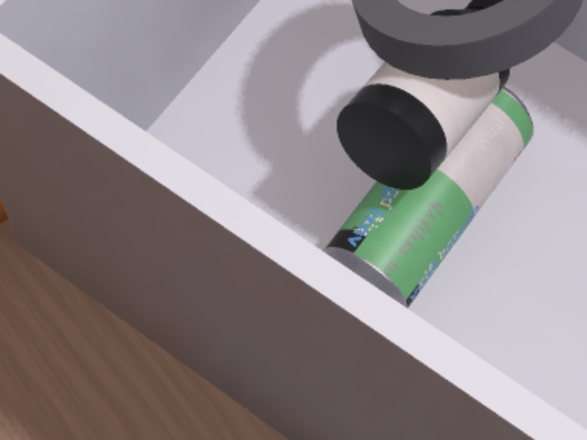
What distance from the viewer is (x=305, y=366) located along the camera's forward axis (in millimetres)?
538

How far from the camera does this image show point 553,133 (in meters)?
0.733

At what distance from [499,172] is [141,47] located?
20.0 centimetres

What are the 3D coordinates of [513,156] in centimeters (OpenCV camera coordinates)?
(11.8, -3.4, 68.7)

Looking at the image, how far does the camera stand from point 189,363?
0.662m

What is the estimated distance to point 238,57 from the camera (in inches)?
29.26

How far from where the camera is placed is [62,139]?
0.501m

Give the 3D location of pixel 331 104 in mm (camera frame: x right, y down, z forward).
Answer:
(22, -67, 734)

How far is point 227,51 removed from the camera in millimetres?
745

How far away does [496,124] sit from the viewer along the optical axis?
67.5cm

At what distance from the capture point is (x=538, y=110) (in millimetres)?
739

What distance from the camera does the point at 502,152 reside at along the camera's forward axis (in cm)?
67.7

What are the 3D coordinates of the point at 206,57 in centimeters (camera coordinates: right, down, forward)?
(-5.0, -9.4, 73.7)
